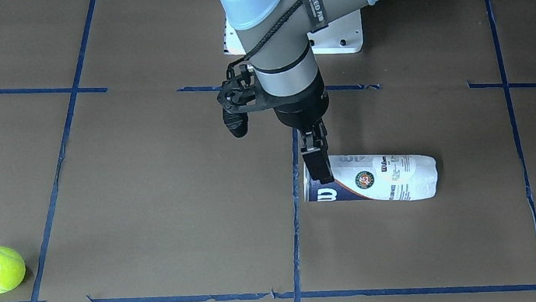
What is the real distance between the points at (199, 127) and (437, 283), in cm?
49.3
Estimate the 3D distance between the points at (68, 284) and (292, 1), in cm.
54.8
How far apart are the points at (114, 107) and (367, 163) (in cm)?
47.2
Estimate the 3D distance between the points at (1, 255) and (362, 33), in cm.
73.1
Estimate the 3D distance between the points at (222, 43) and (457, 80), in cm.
45.2
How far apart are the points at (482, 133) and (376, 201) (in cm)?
24.6
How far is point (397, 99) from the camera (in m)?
0.994
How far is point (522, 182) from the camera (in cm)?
93.2
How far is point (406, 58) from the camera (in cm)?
103.1
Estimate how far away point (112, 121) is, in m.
0.943
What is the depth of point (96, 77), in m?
0.980
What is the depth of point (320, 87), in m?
0.684
